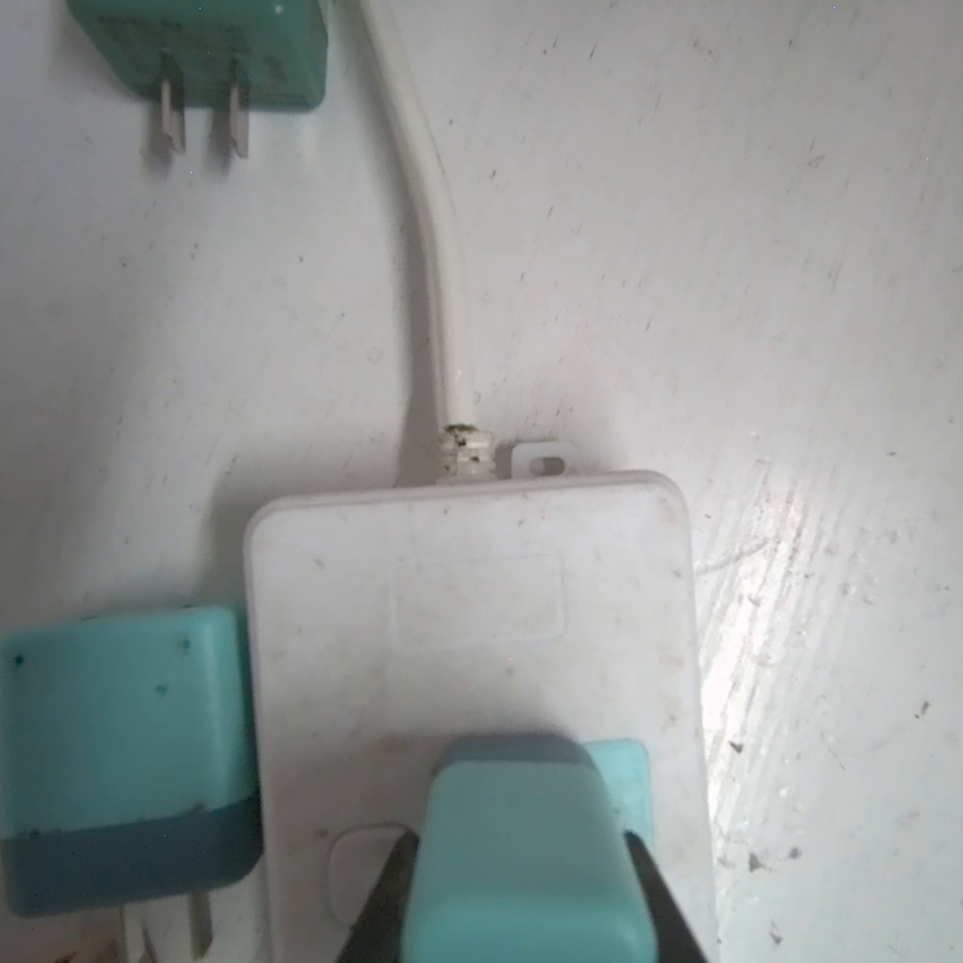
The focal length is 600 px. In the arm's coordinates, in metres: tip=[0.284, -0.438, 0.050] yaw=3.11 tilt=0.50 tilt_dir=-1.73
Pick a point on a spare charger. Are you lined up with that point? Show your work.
Spare charger: pixel (127, 748)
Spot straight below the gripper: (497, 770)
Offset right in the image ≈ -0.065 m
Offset up in the image ≈ 0.015 m
Image right, in the arm's axes = (cos(yaw), sin(yaw)) = (cos(3.11), sin(3.11)) = (-1.000, 0.032)
Image up, in the arm's axes = (-sin(yaw), cos(yaw)) = (-0.032, -1.000)
Move = offset right × image right + offset up × image up = -0.065 × (-1.000, 0.032) + 0.015 × (-0.032, -1.000) = (0.065, -0.017) m
Goal = tip + move = (0.284, -0.438) + (0.065, -0.017) = (0.349, -0.455) m
Length of the move = √(0.065² + (-0.017)²) = 0.067 m
Lined up (within 0.02 m)? 0.067 ≥ 0.02, so no
